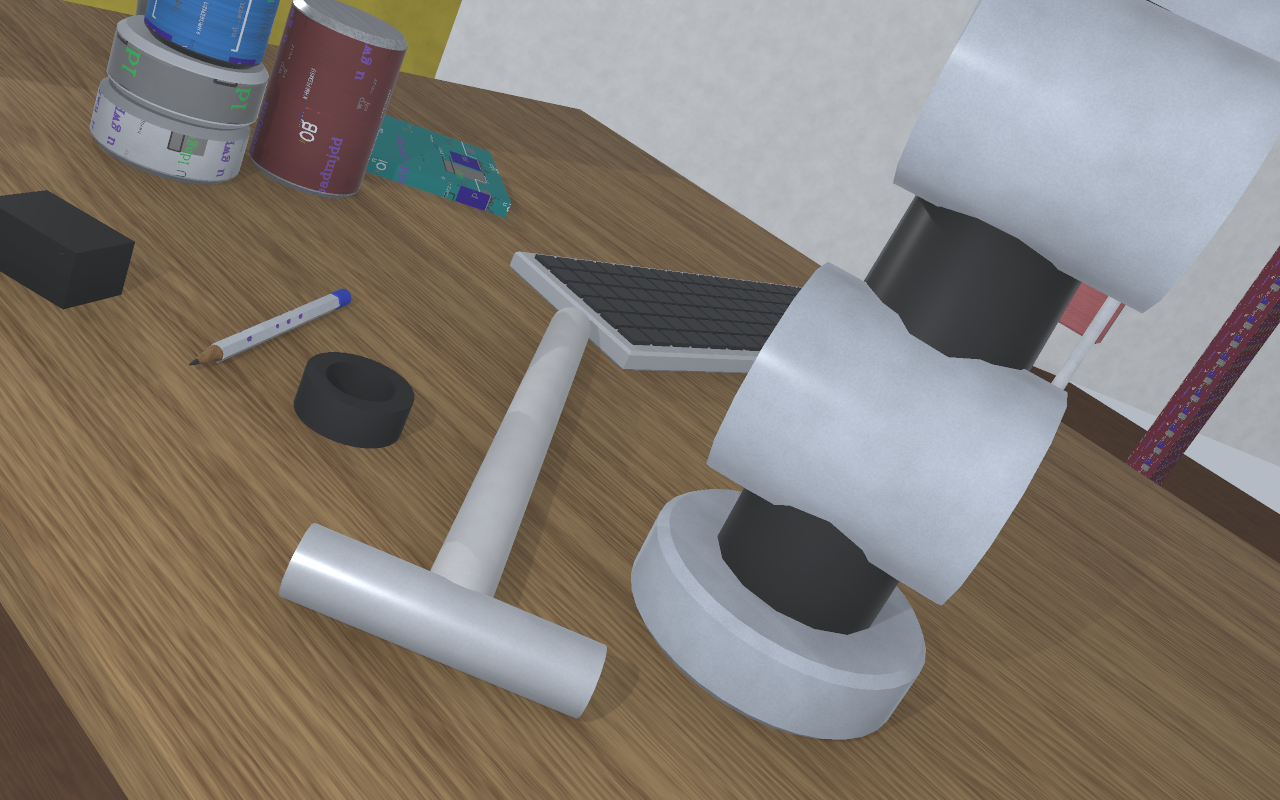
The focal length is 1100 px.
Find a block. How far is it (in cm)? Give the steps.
Pixel: (61, 250)
Endpoints: (34, 291), (81, 210)
Apparent span = √((81 − 34)² + (291 − 210)²) = 94 px
Real span ≈ 4.3 cm
Depth = focal length × real span ÷ apparent span = 1100 × 4.3 ÷ 94 = 50.3 cm
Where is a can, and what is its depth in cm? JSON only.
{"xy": [165, 140], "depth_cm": 62.4}
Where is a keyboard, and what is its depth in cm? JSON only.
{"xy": [662, 312], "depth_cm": 75.4}
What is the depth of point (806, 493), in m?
0.414
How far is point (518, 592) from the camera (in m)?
0.437
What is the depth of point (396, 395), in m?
0.493
